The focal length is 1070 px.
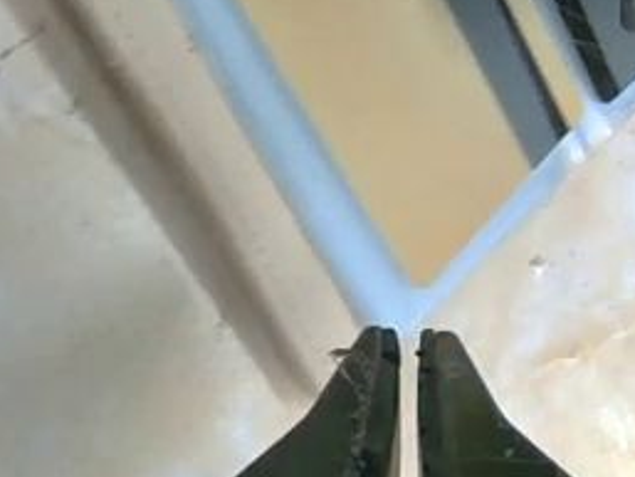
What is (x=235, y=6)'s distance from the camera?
6.52 inches

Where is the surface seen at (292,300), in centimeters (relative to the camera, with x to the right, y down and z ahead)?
(-0.4, 1.0, 18.2)

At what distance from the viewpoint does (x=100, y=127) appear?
0.536 feet

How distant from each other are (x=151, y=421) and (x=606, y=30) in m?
0.115

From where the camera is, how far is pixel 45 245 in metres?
0.161

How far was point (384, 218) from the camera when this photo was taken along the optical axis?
183mm

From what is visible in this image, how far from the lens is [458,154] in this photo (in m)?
0.191

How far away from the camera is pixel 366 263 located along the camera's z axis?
18.2cm

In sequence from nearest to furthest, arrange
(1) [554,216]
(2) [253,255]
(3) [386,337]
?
1. (3) [386,337]
2. (2) [253,255]
3. (1) [554,216]

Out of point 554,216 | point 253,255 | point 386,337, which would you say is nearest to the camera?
point 386,337

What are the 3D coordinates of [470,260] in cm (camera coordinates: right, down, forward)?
(2.8, 0.4, 19.5)

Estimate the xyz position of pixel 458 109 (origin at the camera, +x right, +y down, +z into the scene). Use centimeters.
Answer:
(2.6, -2.3, 19.0)

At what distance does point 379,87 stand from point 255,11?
0.026 metres

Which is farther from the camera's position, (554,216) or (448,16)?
(554,216)

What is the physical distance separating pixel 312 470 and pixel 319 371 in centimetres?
9.2

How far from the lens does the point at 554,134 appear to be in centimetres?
20.4

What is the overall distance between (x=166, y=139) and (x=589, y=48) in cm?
8.8

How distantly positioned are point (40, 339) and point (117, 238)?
0.74 inches

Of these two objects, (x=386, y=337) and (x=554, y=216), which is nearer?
(x=386, y=337)

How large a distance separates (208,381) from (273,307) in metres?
0.016

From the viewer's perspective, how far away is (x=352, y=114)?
0.177 metres

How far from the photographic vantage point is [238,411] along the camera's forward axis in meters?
0.181
